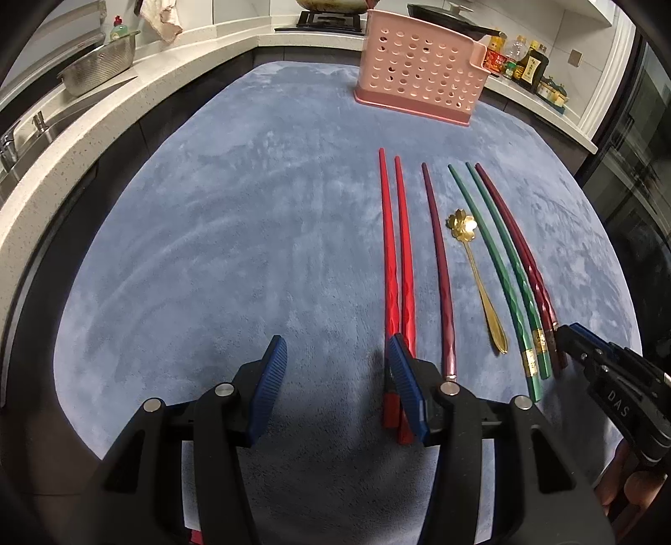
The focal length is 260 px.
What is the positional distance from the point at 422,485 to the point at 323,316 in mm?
118

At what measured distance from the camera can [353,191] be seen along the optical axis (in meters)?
0.204

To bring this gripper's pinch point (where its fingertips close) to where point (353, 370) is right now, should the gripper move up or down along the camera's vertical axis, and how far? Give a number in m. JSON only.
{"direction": "down", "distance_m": 0.019}

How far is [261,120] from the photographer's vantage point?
0.850 ft

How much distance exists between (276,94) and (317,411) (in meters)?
0.385

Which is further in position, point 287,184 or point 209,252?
point 287,184

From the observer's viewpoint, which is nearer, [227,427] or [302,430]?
[227,427]

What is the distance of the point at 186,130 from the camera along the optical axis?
0.805ft

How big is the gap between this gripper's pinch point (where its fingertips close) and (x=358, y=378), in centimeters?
2.6

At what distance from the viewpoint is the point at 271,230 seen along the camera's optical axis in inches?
6.89

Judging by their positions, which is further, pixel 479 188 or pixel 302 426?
pixel 479 188

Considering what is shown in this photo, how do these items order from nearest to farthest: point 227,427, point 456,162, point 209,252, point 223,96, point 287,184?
point 227,427 → point 209,252 → point 287,184 → point 456,162 → point 223,96

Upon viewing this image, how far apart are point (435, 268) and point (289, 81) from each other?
0.390 metres

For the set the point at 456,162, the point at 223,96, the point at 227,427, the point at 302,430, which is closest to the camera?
the point at 227,427

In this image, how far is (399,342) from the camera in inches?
4.26

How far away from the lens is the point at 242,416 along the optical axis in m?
0.066

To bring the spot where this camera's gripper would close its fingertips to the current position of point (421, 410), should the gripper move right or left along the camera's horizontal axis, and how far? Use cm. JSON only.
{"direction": "right", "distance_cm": 2.7}

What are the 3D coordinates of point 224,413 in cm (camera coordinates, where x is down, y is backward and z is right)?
(4.3, -6.5, -3.4)

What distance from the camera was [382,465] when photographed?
108mm

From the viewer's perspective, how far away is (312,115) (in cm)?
27.2

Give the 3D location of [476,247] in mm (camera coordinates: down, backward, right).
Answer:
(-21, -189, 115)

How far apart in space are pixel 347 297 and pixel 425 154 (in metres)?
0.195

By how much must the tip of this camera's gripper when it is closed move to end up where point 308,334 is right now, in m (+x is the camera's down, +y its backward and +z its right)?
(0.000, -0.012, -0.015)

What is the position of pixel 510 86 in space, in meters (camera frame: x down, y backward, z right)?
(-0.600, -0.523, 0.564)

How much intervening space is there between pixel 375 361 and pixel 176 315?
0.406 feet

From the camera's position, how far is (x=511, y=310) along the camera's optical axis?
0.161 m

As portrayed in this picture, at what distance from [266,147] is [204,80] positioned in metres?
0.332
